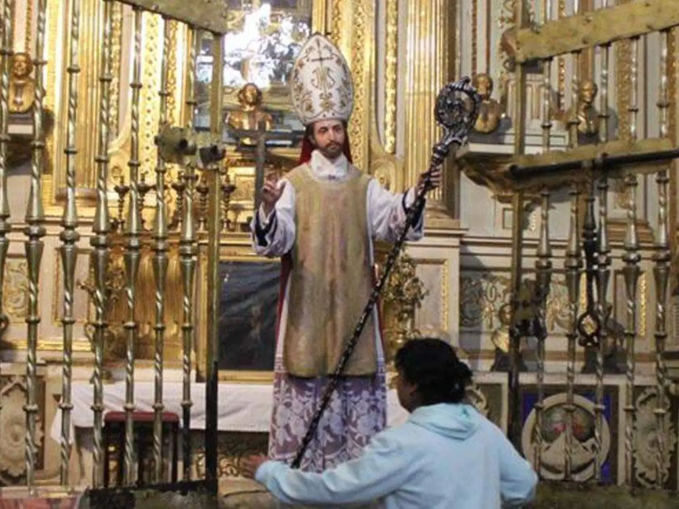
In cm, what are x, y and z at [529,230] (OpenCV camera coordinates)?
(152, -19, 971)

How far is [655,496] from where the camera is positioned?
15.9ft

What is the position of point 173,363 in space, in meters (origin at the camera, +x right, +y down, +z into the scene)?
(-1.20, 0.79, 8.76)

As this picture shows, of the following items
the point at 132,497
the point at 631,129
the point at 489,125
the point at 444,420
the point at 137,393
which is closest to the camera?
the point at 444,420

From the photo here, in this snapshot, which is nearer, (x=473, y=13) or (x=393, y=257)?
(x=393, y=257)

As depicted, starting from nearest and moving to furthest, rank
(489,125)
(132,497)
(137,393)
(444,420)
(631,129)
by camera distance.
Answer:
(444,420) < (132,497) < (631,129) < (137,393) < (489,125)

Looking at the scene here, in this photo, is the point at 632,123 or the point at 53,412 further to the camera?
the point at 53,412

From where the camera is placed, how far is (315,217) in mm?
4915

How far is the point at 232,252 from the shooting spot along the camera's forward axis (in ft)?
28.9

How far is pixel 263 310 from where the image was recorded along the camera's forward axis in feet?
28.5

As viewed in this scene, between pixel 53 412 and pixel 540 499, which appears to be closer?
pixel 540 499

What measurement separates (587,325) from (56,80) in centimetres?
444

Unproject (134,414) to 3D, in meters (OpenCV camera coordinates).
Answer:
(-1.07, 0.84, 6.31)

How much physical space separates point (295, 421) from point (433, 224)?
15.1 feet

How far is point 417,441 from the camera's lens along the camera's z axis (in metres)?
2.98

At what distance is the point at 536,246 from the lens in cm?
954

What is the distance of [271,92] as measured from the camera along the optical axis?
954 cm

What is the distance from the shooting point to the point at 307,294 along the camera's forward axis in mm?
4857

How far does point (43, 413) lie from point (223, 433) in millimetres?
1304

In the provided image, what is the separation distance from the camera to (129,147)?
30.8ft

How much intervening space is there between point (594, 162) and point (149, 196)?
486cm

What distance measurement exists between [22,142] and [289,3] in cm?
238

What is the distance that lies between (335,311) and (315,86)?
964 mm
